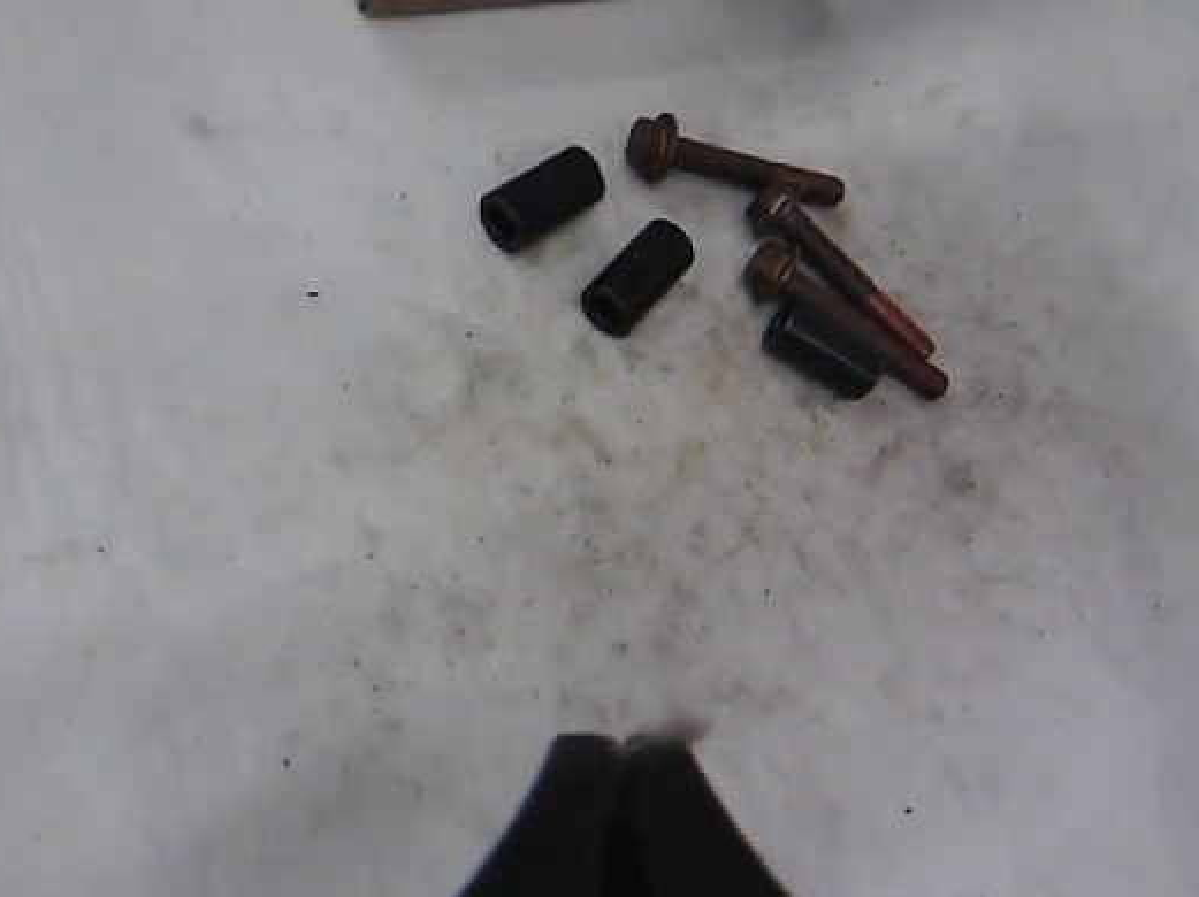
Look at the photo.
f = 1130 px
Q: If you measured from the camera, would the short black cylindrical sleeve at (544, 201) or the white bench at (136, 578) be closer?
A: The white bench
